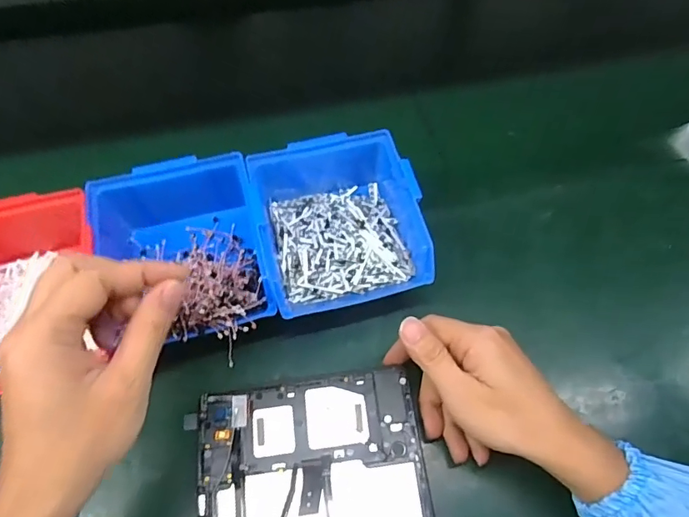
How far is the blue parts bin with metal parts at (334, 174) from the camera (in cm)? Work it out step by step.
Opposite edges: (320, 138), (359, 304)
Physical size ≈ 14.0 cm
Size in pixels = √((359 - 320)² + (304 - 138)²) = 171 px
Focal length ≈ 480 px
Distance = focal length × physical size / size in pixels = 480 × 14.0 / 171 = 39.3 cm
